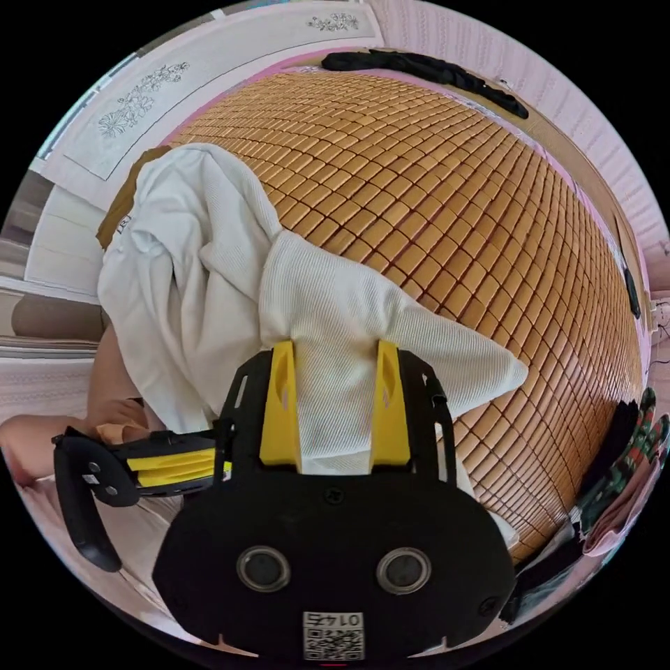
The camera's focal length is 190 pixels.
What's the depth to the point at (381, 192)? approx. 17.5 cm
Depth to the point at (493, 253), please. approx. 15.8 cm
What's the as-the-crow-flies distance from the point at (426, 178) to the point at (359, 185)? approx. 8.5 cm
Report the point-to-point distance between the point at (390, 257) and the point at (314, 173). approx. 14.7 cm
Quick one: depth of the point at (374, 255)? approx. 17.3 cm
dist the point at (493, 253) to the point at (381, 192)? approx. 13.9 cm
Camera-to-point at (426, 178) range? approx. 17.0 cm
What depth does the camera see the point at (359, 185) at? approx. 17.8 cm
